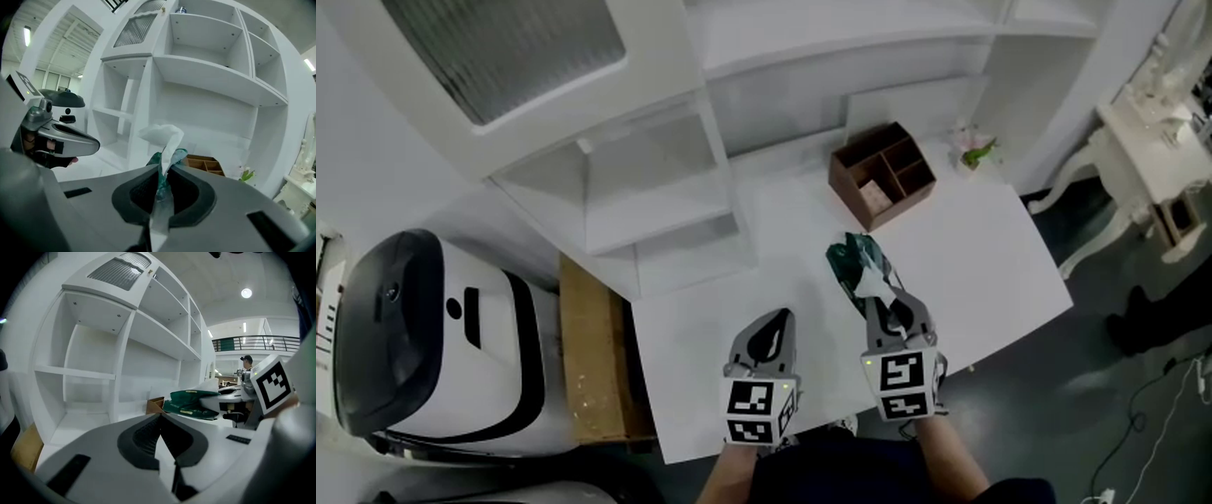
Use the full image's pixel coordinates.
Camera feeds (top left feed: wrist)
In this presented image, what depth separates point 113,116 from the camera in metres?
0.536

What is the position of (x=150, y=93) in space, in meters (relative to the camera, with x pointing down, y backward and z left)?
(-0.142, -0.354, 0.036)

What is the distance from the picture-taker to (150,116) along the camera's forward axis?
42.8 cm

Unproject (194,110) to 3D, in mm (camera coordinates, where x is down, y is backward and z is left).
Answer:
(-97, -499, -229)

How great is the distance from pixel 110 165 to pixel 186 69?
1.825 ft

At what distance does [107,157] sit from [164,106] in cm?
45.7

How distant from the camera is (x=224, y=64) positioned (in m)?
0.372

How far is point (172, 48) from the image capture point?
0.449 meters

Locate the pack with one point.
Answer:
(166,159)

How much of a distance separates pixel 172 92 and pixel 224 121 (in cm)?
39.6

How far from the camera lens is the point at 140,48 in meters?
0.264

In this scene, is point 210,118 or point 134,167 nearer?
point 134,167

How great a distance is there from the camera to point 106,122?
49.4 cm

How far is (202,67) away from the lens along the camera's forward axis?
24.8 cm

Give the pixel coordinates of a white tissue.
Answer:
(162,134)

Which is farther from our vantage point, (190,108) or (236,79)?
(190,108)

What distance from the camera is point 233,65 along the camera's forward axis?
29.2cm

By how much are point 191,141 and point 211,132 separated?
0.146 metres

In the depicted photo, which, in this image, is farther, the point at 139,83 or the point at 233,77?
the point at 139,83
